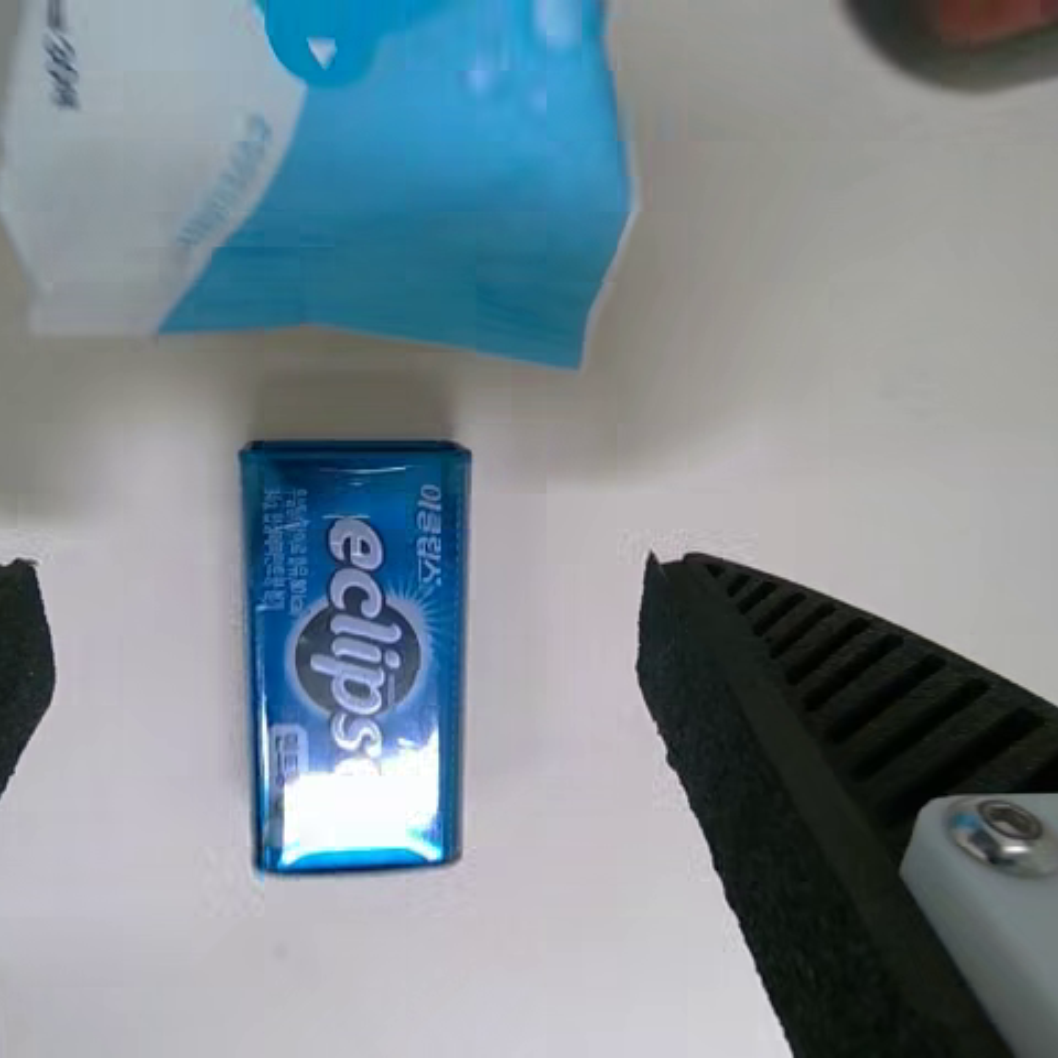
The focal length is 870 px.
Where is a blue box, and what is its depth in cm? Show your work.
Position in the image: (353, 527)
Edge pixels: (354, 444), (354, 867)
Apparent size = 867 - 444 = 423 px
Physical size ≈ 7.7 cm
Distance = focal length * physical size / apparent size = 870 * 7.7 / 423 = 15.8 cm
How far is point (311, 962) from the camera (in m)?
0.187
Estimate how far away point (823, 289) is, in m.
0.166
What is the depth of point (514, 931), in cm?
19.1
